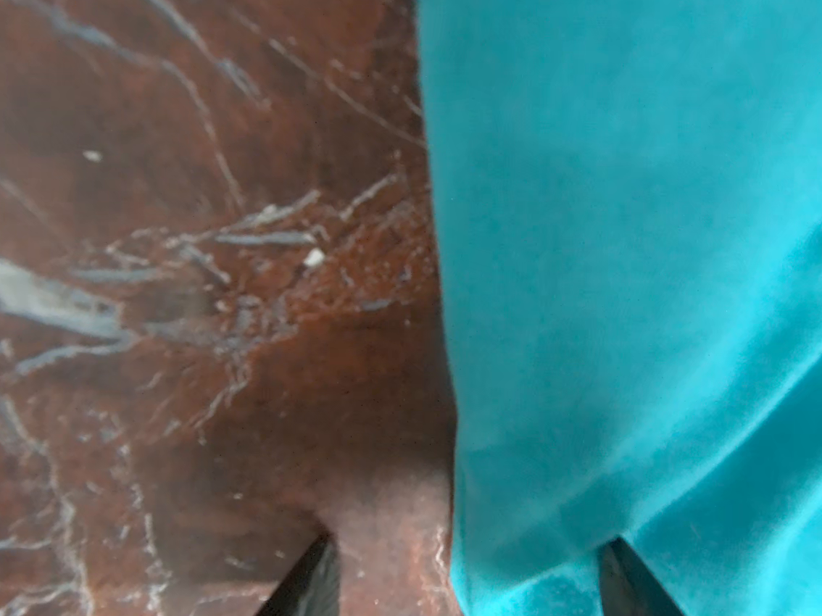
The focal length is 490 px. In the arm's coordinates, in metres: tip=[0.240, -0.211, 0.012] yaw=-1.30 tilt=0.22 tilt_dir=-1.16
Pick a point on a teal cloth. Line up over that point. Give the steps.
Teal cloth: pixel (766, 236)
Where the gripper would land: (458, 552)
Gap right in the image: about 0.049 m
Gap up in the image: about 0.060 m
Image right, in the arm's axes = (cos(yaw), sin(yaw)) = (cos(-1.30), sin(-1.30)) = (0.267, -0.964)
Image up, in the arm's axes = (-sin(yaw), cos(yaw)) = (0.964, 0.267)
Move = gap right * image right + gap up * image up = 0.049 * (0.267, -0.964) + 0.060 * (0.964, 0.267) = (0.071, -0.031) m
Target = tip + move = (0.240, -0.211) + (0.071, -0.031) = (0.311, -0.242) m
Distance to move = sqrt(0.071^2 + (-0.031)^2) = 0.077 m
Already lined up (within 0.02 m)? 0.077 >= 0.02, so no
